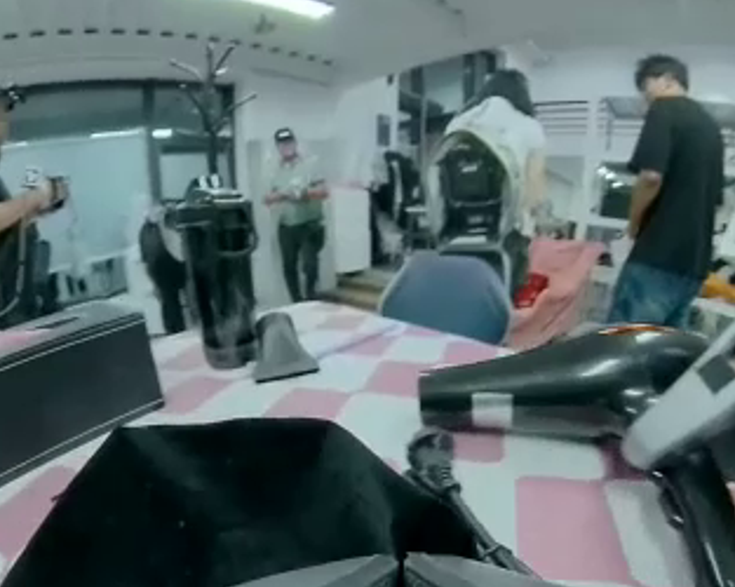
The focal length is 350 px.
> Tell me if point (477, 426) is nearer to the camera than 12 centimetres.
No.
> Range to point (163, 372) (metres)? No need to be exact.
0.40 metres.
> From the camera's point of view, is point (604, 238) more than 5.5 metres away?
No.
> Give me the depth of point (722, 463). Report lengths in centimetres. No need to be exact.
12 centimetres.
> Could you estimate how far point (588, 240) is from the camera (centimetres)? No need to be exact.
223 centimetres.
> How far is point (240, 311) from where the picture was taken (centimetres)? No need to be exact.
40 centimetres.
